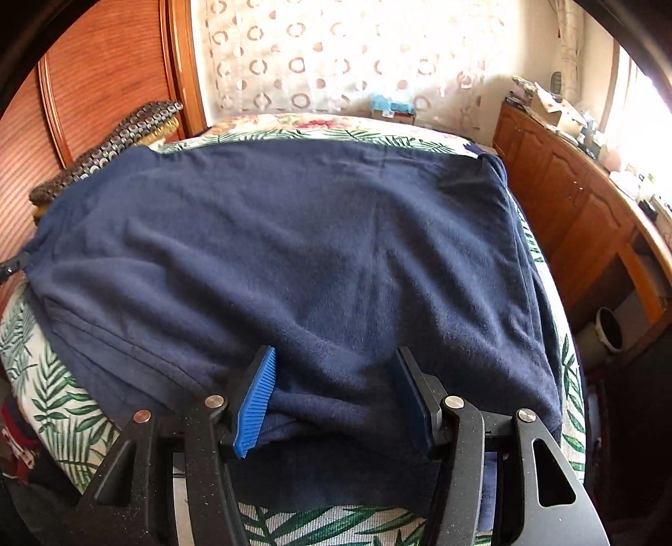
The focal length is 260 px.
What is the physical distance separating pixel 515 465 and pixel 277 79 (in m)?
2.301

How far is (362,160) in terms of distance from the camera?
0.247 meters

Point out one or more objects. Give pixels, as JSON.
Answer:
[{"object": "leaf-print bed", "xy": [63, 391]}]

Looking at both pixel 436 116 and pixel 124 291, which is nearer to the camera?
pixel 124 291

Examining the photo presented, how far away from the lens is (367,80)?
1.487 metres

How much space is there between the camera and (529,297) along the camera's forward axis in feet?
0.451

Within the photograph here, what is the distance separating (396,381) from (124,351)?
0.167 m

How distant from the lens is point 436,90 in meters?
1.420

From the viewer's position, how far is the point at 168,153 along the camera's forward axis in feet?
1.070

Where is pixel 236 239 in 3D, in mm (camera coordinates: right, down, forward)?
(-73, -37, 186)

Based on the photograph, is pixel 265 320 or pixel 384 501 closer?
pixel 384 501

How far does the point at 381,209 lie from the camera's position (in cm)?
19.0

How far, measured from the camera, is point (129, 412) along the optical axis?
112mm

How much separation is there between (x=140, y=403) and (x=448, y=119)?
87.50 inches

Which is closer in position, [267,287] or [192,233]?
[267,287]

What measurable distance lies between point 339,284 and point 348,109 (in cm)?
206.8

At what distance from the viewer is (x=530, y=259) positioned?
170 millimetres

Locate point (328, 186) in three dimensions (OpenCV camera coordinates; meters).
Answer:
(-0.004, -0.089, 0.219)
